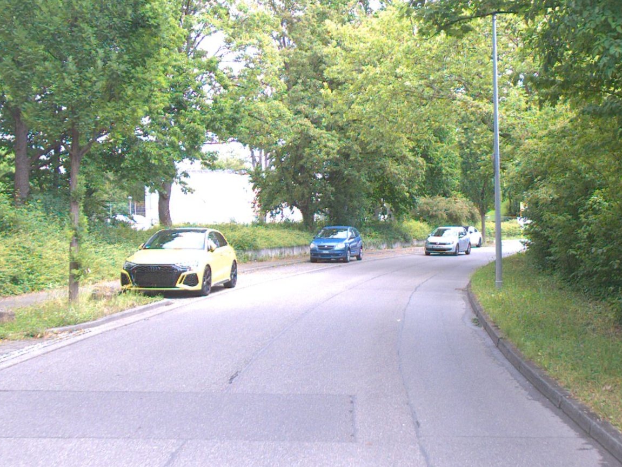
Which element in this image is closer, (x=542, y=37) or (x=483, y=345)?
(x=542, y=37)

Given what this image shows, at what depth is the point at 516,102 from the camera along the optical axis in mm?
22874

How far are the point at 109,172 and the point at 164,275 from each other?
44.1 ft

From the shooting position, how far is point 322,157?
40.3 meters

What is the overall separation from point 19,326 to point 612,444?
8891 mm

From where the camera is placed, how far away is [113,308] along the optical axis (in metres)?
15.2

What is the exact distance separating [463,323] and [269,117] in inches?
811

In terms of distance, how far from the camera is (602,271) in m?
17.9

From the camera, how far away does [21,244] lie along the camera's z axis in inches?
826

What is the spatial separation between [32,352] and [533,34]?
22.5 ft

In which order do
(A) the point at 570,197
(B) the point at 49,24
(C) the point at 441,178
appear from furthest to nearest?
(C) the point at 441,178 → (A) the point at 570,197 → (B) the point at 49,24

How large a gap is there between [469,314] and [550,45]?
27.6 feet

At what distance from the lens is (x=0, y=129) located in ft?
113

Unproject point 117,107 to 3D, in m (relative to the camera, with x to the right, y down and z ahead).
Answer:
(-3.21, -2.00, 14.63)

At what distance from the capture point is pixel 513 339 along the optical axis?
37.3 feet

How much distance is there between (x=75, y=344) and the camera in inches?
447

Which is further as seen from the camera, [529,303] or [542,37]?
[529,303]

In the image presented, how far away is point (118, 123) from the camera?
48.2 ft

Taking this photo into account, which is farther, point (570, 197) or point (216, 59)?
point (216, 59)

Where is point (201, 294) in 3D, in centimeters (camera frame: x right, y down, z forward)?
(-235, 125, 1900)

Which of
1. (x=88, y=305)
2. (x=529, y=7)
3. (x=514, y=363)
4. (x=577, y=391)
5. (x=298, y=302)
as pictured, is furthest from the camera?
(x=298, y=302)

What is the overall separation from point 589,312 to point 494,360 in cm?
493

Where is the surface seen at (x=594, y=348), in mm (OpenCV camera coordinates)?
(3154, 1216, 9621)
